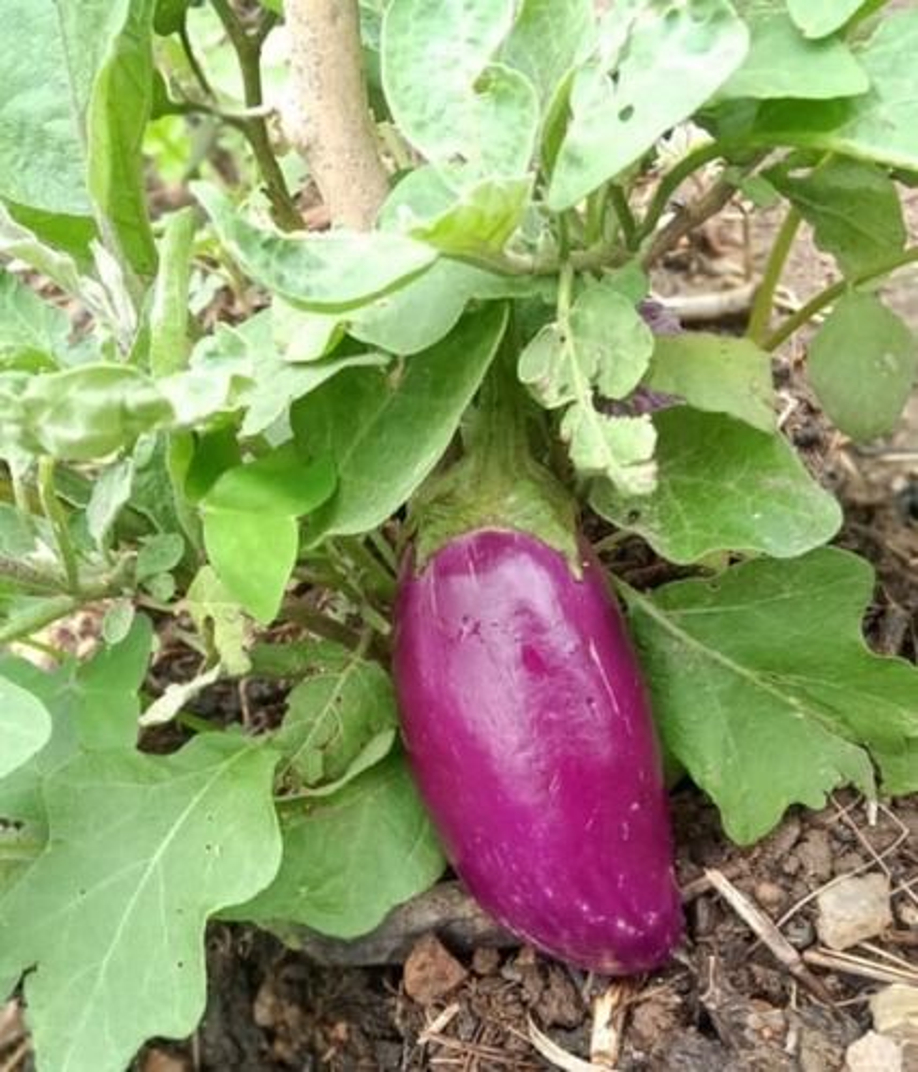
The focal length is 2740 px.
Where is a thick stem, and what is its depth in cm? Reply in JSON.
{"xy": [773, 277], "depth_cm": 108.9}
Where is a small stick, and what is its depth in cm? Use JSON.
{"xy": [768, 933], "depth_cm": 92.8}
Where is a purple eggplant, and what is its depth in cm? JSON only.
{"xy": [537, 749], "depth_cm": 89.1}
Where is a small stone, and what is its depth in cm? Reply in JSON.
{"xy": [854, 910], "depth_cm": 92.6}
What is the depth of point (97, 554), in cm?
91.9
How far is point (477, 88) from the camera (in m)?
0.842
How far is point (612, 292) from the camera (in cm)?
86.1
